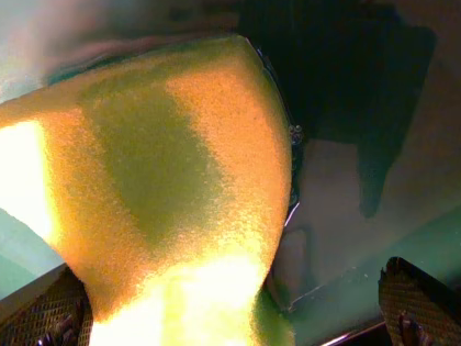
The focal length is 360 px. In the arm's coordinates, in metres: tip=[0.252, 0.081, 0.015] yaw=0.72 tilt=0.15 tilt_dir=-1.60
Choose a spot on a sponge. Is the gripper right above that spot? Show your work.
Sponge: at (171, 171)
Where the gripper would land: (235, 274)
Offset right in the picture ≈ -0.014 m
Offset up in the picture ≈ 0.035 m
Picture right, in the arm's axes = (cos(yaw), sin(yaw)) = (cos(0.72), sin(0.72)) = (0.752, 0.659)
Picture up, in the arm's axes = (-sin(yaw), cos(yaw)) = (-0.659, 0.752)
Move = offset right · picture right + offset up · picture up = -0.014 · (0.752, 0.659) + 0.035 · (-0.659, 0.752) = (-0.034, 0.017) m
Goal = tip + move = (0.252, 0.081) + (-0.034, 0.017) = (0.218, 0.098) m
Distance to move = √((-0.034)² + 0.017²) = 0.038 m
Lined up (within 0.02 m)? 0.038 ≥ 0.02, so no
